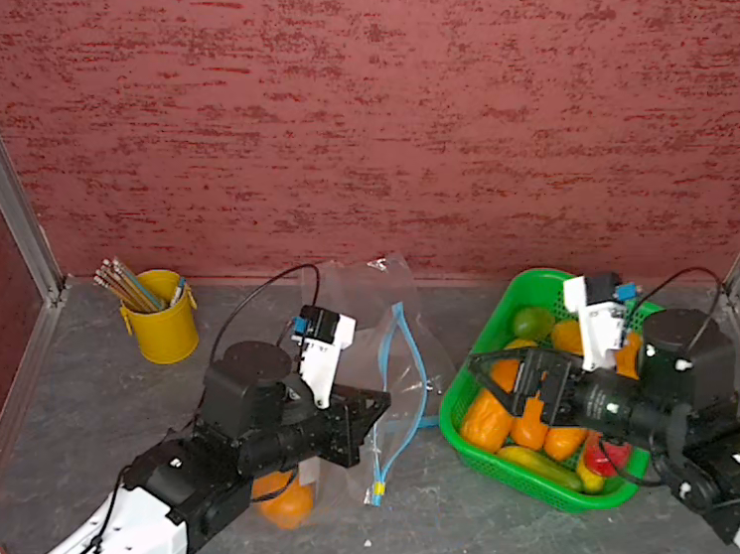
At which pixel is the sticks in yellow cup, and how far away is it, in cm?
(110, 273), 99.8 cm
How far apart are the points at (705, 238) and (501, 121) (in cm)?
43.7
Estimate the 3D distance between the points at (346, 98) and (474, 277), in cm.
40.7
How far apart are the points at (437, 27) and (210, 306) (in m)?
0.57
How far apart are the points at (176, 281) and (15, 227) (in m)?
0.29
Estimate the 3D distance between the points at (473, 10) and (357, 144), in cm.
24.3
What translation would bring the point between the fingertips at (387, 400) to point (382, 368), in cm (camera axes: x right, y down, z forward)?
-0.5, -3.3, 0.9
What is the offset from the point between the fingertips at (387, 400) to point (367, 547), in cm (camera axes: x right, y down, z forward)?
-2.1, 20.3, 17.6
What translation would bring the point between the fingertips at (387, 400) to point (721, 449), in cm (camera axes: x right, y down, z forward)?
24.5, 2.2, -21.5
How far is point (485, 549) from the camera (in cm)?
93.5
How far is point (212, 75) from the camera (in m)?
0.96
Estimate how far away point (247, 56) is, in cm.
94.2
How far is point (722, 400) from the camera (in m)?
0.56
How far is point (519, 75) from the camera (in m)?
0.96
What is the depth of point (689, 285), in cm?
124.6
